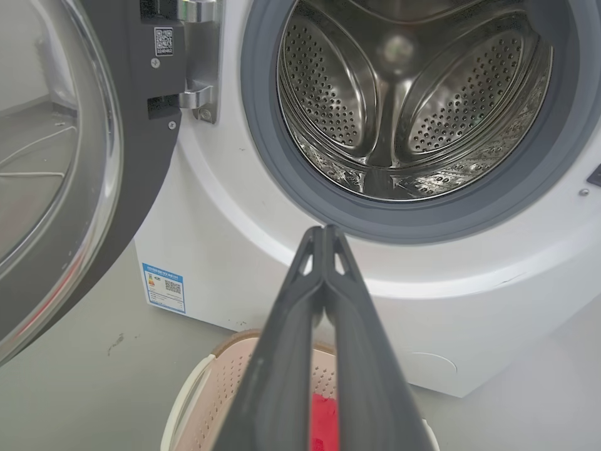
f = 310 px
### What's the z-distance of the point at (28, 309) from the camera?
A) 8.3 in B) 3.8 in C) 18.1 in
A

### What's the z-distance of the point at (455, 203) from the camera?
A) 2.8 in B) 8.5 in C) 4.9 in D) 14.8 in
D

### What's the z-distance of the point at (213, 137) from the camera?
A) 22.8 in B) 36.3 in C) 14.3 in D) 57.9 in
C

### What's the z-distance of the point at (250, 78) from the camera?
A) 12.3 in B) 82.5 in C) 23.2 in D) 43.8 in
A

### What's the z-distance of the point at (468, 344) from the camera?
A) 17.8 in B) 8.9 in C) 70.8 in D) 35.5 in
A

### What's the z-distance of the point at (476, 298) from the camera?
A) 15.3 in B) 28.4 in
A

